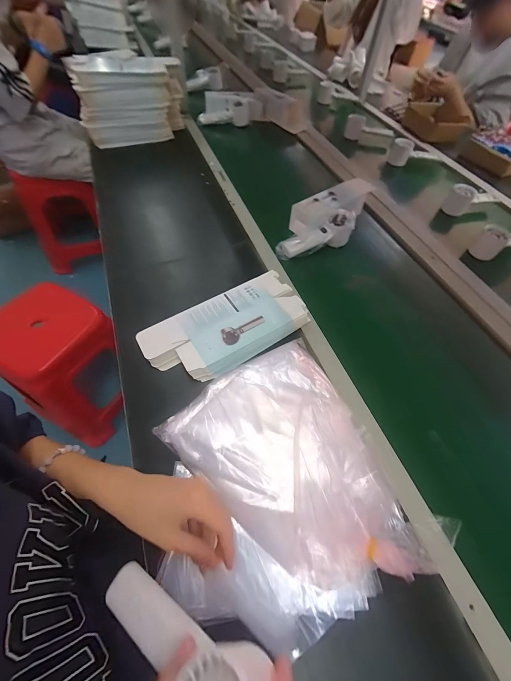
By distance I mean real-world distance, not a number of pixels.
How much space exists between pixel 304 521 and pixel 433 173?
1.07 metres

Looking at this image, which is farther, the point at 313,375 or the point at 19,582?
the point at 313,375

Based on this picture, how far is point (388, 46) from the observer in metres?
1.28

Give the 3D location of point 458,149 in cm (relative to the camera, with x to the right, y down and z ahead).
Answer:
(64.0, -60.2, 88.4)

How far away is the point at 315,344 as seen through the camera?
19.61 inches

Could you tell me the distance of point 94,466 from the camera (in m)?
0.32

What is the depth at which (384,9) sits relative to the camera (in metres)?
0.90

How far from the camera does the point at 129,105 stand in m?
0.68

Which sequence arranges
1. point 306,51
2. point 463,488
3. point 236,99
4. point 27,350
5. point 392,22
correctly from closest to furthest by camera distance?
1. point 27,350
2. point 463,488
3. point 236,99
4. point 392,22
5. point 306,51

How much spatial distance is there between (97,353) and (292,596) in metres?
0.75

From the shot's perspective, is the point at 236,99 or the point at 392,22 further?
the point at 392,22

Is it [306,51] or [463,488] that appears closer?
[463,488]

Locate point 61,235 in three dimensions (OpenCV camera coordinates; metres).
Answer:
(-0.966, -0.524, 1.395)

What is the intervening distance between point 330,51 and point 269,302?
71.19 inches

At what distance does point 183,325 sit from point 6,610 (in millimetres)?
347

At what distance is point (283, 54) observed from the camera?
1.19 meters

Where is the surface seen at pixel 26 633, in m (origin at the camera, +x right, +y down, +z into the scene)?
(-0.171, 0.219, 0.209)

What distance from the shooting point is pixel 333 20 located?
1.42m

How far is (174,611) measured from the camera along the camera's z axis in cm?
23.6

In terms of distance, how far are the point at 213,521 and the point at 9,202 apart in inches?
65.15

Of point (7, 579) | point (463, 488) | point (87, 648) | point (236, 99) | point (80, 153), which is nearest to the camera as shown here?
point (7, 579)

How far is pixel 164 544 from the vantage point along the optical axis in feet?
0.91

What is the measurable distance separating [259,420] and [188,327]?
0.19 m
